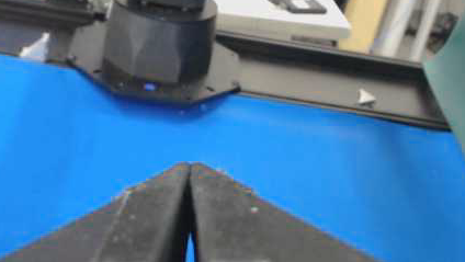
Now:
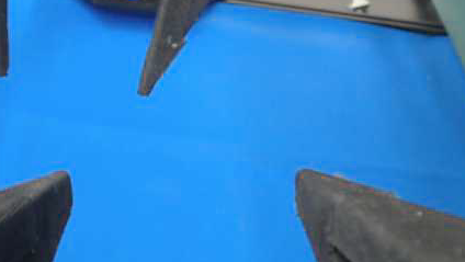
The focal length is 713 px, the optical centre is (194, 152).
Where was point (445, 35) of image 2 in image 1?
[449, 131]
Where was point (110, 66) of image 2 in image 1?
[126, 152]
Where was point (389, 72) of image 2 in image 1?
[396, 165]
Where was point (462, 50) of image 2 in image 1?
out of view
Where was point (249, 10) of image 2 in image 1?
[260, 103]
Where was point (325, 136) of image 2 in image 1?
[333, 225]
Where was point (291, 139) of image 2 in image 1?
hidden
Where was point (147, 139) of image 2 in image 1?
hidden
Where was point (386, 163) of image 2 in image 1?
[393, 253]
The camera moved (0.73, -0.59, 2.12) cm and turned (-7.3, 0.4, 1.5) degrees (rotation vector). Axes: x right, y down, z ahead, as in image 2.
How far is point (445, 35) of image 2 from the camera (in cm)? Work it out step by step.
Same point in image 1: (449, 131)
Lens distortion: small
With the camera's turn undone = (449, 131) rotated by (7.3, -0.4, -1.5) degrees = (445, 33)
Disparity in y = 33 − 35 = -2 px, too small to triangulate
Estimated depth ≈ 84.6 cm
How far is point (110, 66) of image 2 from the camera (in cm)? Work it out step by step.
Same point in image 1: (126, 152)
Lens distortion: small
With the camera's turn undone = (126, 152) rotated by (7.3, -0.4, -1.5) degrees = (119, 63)
Disparity in x = 119 − 110 = 9 px, too small to triangulate
Estimated depth ≈ 67.3 cm
